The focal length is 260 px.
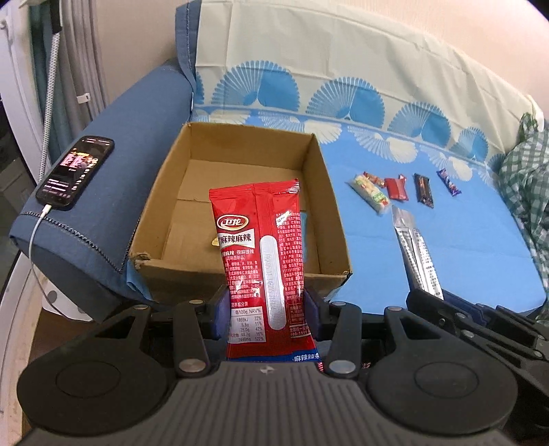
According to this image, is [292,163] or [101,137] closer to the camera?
[101,137]

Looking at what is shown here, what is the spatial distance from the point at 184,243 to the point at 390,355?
1.340 ft

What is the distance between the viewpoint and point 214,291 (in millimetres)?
333

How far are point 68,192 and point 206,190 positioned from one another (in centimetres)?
28.5

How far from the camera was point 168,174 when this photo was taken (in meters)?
0.420

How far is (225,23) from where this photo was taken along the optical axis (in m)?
0.567

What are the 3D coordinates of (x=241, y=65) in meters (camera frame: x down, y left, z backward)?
(-0.496, 0.083, -0.653)

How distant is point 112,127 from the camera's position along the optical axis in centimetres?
41.1

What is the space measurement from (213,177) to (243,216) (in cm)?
40.6

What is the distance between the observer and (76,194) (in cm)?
28.7

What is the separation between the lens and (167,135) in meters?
0.523

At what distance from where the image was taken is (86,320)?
678 millimetres

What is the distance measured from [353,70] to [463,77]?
1.542 feet

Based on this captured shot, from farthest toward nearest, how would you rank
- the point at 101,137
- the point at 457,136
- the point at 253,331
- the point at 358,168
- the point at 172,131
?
the point at 457,136, the point at 358,168, the point at 172,131, the point at 101,137, the point at 253,331

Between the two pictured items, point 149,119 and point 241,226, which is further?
point 149,119

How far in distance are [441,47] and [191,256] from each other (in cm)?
101.5

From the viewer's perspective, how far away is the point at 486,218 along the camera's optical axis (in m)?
0.636

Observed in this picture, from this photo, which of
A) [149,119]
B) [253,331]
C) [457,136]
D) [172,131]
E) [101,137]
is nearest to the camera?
[253,331]

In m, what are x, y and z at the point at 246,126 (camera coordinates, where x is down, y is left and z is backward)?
(-0.218, 0.048, -0.509)

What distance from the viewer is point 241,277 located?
0.150 meters

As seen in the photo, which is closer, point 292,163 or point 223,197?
point 223,197

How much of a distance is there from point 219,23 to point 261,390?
33.10 inches

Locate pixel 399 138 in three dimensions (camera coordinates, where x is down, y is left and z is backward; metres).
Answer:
(-0.331, -0.475, -0.804)
